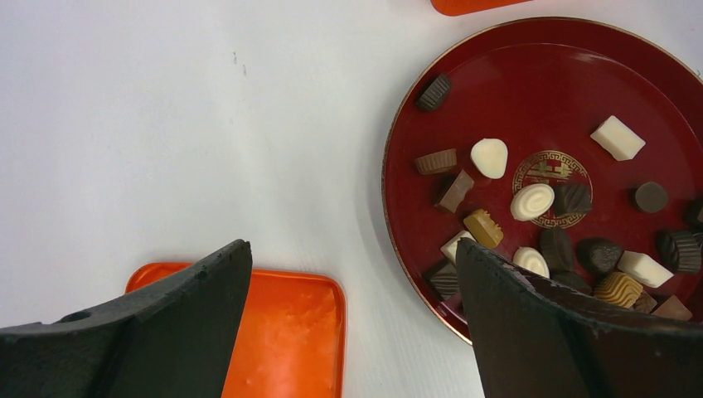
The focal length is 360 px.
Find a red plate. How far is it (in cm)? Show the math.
Pixel: (548, 74)
Opposite edges: (487, 30), (580, 239)
Apparent size = √((580 - 487)² + (239 - 30)²) = 229 px
Real size ≈ 19.9 cm
Depth = focal length · real size / apparent size = 360 · 19.9 / 229 = 31.3 cm
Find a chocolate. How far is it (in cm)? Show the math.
Pixel: (555, 242)
Opposite edges: (551, 228), (562, 270)
Apparent size = √((562 - 551)² + (270 - 228)²) = 43 px
Real size ≈ 3.5 cm
Depth = focal length · real size / apparent size = 360 · 3.5 / 43 = 29.3 cm
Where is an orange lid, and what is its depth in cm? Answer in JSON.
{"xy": [286, 364], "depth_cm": 29.2}
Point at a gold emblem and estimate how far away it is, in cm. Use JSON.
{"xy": [550, 167], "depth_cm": 31.4}
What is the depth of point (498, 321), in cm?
10.3
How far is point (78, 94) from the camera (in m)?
0.34
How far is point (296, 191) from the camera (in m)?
0.32
